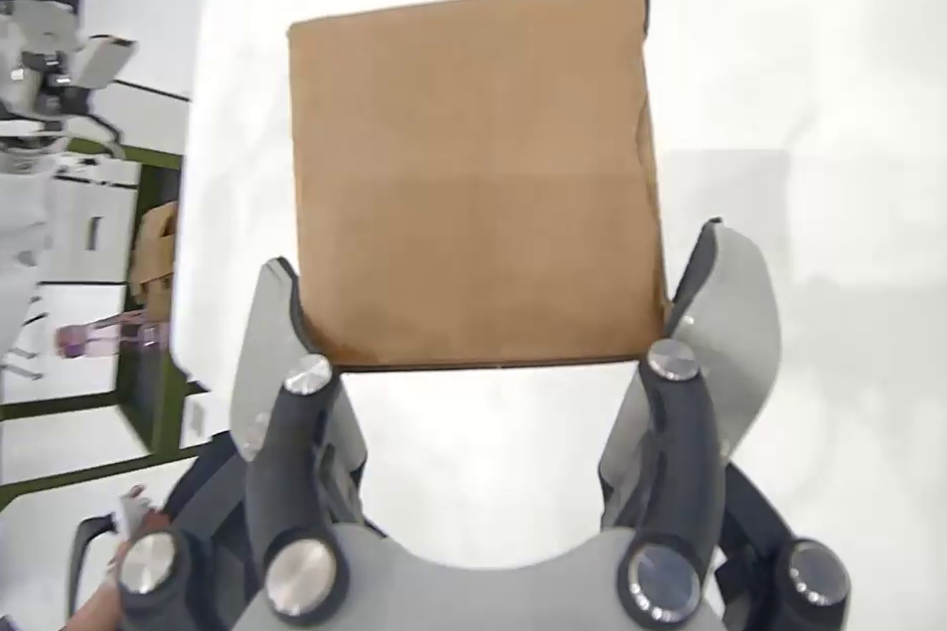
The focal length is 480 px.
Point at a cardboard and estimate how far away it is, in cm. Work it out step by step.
Position in the image: (479, 217)
Endpoints: (465, 0), (487, 365)
Size in pixels = sqrt((487 - 465)^2 + (365 - 0)^2) = 366 px
Actual size ≈ 8.0 cm
Depth = focal length * actual size / size in pixels = 480 * 8.0 / 366 = 10.5 cm
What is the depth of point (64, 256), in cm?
145.0
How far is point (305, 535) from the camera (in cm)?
6.1
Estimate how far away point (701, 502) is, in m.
0.065
